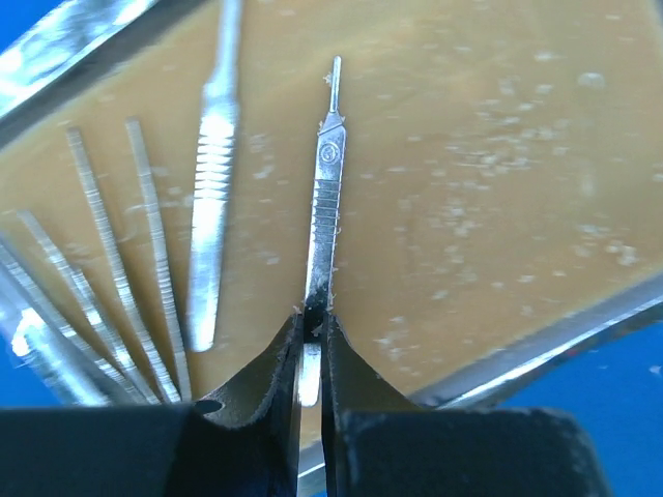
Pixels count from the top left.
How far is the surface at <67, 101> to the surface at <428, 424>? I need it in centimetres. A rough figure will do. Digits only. 15
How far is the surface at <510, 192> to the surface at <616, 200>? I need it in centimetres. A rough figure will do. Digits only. 4
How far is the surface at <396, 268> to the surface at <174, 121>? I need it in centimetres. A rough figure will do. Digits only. 9
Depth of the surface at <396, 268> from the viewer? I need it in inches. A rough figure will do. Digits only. 6
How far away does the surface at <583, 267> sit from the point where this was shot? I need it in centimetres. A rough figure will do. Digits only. 15
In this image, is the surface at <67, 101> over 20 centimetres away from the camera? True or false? False.
